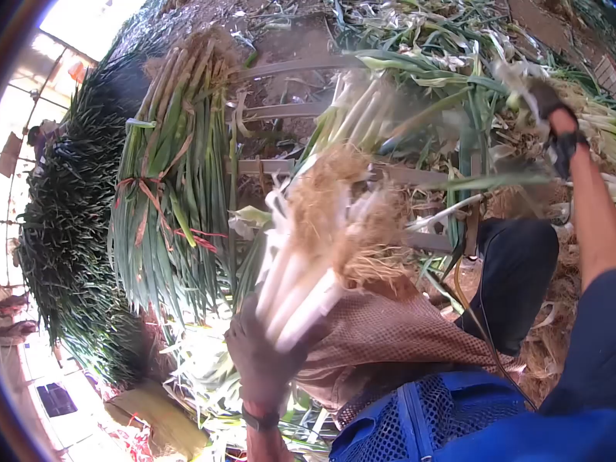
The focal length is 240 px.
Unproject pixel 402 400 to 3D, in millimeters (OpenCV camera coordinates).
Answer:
(102, 197, 204)

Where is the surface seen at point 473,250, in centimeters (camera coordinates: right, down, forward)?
(38.8, 4.5, 45.6)

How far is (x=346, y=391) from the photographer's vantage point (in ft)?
1.134

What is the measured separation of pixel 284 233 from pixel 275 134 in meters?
0.797

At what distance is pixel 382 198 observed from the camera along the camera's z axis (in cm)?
24.8

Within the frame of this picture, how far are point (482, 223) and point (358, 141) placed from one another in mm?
420

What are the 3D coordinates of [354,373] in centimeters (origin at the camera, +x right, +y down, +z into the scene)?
(7.2, 24.1, 33.9)

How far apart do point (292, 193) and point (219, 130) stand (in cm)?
55.5

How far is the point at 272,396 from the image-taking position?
0.880 feet

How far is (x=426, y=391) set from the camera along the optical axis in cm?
20.6

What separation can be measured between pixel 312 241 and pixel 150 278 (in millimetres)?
617

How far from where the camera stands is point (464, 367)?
0.281 metres

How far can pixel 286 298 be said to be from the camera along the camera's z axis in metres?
0.283

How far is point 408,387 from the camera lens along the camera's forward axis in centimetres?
21.7

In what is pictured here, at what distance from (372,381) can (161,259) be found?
2.119ft

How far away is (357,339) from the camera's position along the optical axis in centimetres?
36.8

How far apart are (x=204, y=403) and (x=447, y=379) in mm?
1258

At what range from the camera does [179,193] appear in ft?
1.958
